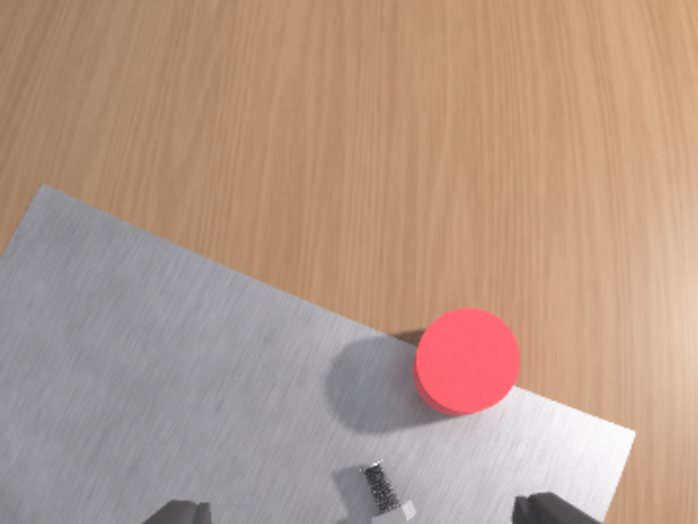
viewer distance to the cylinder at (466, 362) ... 28.6 cm
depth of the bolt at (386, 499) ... 29.2 cm
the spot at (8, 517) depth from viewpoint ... 30.5 cm
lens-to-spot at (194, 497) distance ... 30.8 cm
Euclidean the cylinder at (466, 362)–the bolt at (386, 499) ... 7.8 cm
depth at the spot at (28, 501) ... 30.8 cm
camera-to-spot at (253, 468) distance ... 31.1 cm
